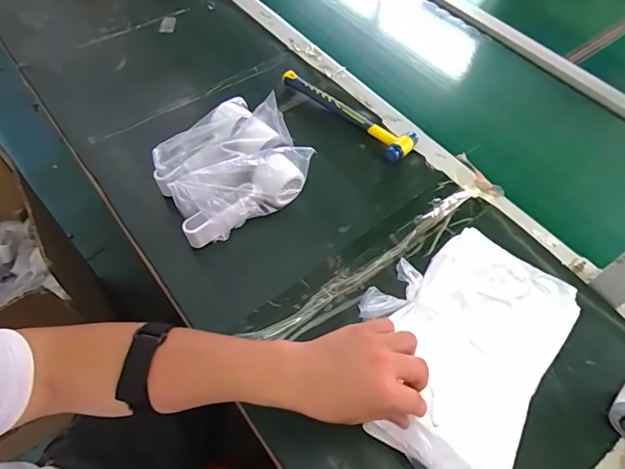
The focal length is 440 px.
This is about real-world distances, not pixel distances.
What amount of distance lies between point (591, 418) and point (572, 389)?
0.031m

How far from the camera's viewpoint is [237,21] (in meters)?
0.854

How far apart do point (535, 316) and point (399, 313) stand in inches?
5.50

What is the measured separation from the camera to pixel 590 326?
498 millimetres

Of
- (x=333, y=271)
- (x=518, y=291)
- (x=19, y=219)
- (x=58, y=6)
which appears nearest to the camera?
(x=518, y=291)

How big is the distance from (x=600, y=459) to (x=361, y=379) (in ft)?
0.936

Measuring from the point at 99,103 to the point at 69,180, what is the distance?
1049 millimetres

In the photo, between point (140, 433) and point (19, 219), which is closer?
point (140, 433)

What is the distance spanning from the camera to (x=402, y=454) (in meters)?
0.434

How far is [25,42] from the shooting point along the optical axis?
781mm

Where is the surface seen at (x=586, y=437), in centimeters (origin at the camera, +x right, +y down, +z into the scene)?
(28.2, 20.9, 45.4)

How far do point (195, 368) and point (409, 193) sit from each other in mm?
380

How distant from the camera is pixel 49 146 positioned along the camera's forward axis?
1.625 meters

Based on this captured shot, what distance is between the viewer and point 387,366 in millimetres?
361

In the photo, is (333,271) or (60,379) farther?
(333,271)

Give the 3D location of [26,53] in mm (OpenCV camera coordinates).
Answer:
(-500, -317, 772)

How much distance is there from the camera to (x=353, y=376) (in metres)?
0.355

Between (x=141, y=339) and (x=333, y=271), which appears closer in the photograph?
(x=141, y=339)

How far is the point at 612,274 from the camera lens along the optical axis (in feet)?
1.616

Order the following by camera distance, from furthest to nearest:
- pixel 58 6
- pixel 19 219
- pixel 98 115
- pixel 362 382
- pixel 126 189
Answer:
1. pixel 19 219
2. pixel 58 6
3. pixel 98 115
4. pixel 126 189
5. pixel 362 382

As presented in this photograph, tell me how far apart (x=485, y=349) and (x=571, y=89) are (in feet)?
1.878

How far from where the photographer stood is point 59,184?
1.601 metres

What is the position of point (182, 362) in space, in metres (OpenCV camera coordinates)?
(-0.110, 0.108, 0.374)
